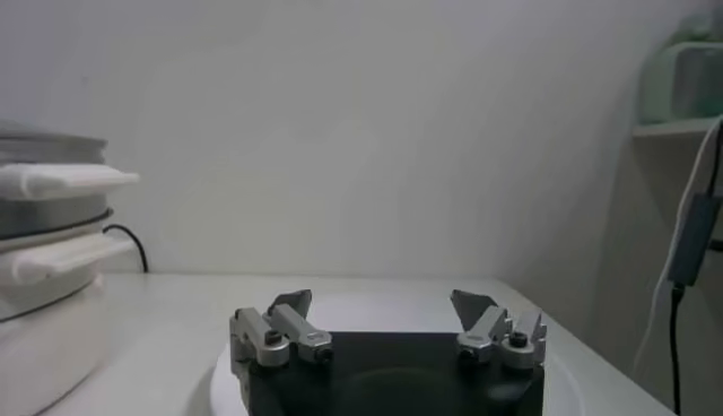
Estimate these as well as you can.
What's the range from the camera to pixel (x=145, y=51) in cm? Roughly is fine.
roughly 58 centimeters
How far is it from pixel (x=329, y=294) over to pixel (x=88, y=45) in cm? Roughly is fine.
roughly 54 centimeters
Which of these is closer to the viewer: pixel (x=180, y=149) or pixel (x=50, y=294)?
pixel (x=50, y=294)
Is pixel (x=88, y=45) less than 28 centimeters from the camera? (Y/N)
N
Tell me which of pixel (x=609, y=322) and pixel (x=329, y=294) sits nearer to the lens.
pixel (x=329, y=294)
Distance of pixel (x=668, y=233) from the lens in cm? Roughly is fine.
roughly 69 centimeters
